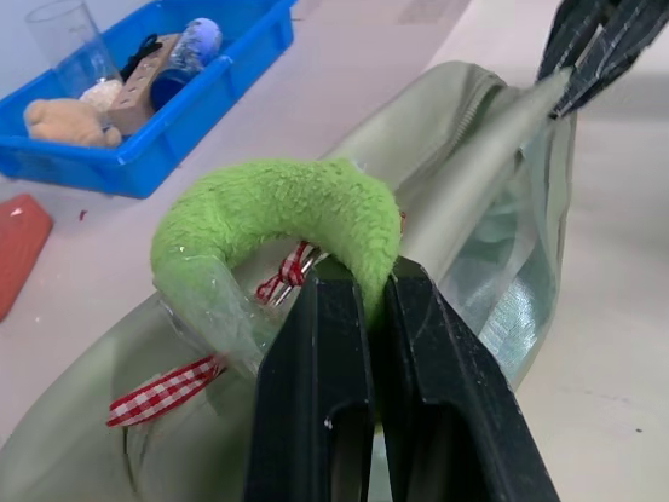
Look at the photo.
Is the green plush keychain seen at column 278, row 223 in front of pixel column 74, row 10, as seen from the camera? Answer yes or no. Yes
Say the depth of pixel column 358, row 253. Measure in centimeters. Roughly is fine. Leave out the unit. 8
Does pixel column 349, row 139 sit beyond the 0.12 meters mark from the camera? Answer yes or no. Yes
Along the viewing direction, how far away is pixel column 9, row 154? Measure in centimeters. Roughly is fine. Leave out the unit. 45
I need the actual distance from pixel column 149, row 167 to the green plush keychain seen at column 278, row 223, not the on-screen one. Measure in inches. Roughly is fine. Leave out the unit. 14
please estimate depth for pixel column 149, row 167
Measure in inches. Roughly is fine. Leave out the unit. 17
